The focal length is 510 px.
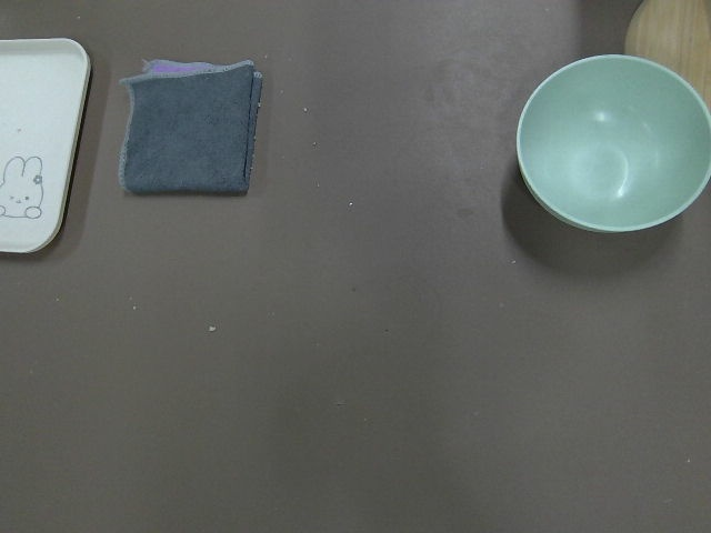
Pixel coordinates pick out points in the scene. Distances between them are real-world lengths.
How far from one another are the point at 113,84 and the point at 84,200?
0.120 meters

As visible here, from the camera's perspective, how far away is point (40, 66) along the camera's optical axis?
1.726 feet

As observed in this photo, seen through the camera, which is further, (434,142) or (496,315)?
(434,142)

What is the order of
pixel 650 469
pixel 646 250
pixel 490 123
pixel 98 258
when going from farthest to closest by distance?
pixel 98 258 > pixel 490 123 > pixel 646 250 > pixel 650 469

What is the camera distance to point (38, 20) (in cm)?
54.1

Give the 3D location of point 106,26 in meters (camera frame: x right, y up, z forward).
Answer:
(-0.257, 0.245, 0.525)

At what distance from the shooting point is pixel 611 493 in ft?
1.223

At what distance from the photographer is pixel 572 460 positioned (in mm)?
381

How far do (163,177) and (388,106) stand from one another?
0.214m

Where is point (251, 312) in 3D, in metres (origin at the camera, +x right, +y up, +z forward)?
(-0.091, -0.041, 0.443)

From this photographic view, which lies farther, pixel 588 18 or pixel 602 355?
pixel 588 18

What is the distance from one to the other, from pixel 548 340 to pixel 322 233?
203mm

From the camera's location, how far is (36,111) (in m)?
0.517

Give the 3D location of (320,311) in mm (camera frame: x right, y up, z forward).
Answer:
(-31, -39, 433)

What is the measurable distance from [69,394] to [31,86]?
12.43 inches

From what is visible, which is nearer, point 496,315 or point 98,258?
point 496,315

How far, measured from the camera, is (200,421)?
1.418 feet

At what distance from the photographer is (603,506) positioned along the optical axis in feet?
1.220

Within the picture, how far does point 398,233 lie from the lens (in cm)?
43.5

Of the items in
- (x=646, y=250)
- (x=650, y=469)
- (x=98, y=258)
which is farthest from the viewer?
(x=98, y=258)

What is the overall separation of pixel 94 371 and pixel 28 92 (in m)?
0.297

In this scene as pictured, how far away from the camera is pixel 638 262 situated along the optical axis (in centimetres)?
39.9

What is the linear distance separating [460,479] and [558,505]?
0.236 ft
